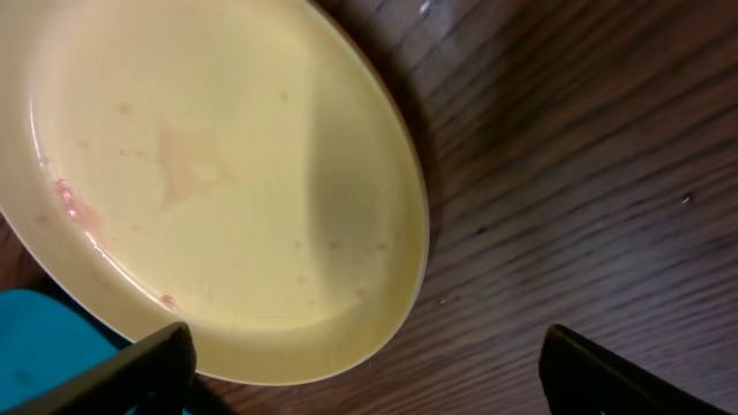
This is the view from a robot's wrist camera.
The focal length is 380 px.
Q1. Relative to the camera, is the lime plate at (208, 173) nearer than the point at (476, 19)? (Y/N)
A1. N

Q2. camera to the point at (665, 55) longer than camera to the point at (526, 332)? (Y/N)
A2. N

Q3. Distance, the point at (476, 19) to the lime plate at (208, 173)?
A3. approx. 0.114m

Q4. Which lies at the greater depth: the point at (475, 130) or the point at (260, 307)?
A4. the point at (260, 307)

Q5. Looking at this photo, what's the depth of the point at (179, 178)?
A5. approx. 0.157m

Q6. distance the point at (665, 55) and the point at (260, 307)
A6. approx. 0.181m

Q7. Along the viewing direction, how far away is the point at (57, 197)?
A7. approx. 0.174m

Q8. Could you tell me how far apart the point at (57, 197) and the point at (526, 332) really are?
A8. approx. 0.221m

